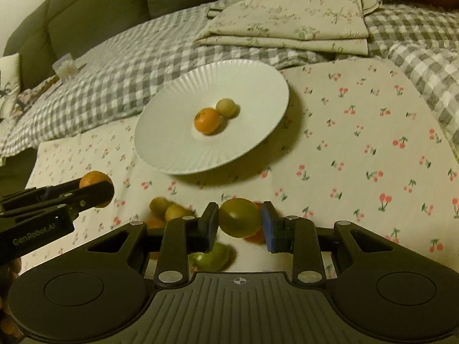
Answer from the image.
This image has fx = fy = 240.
Question: If the photo is cropped starting at the upper edge, would the orange at (207, 120) be removed before the green fruit at (239, 215)?
Answer: yes

Question: Using clock directions with 12 straight ahead, is the cherry-print cloth at (357, 149) nearer 3 o'clock or 9 o'clock for someone behind the camera facing the same way?
Answer: 3 o'clock

Question: Subtracting the camera distance of the orange at (207, 120) from that of the green fruit at (239, 215), is the result negative or positive?
Answer: negative

Question: Which way should the wrist camera pan, left or right, to bring the cherry-print cloth at (357, 149) to the middle of the image?
Answer: right

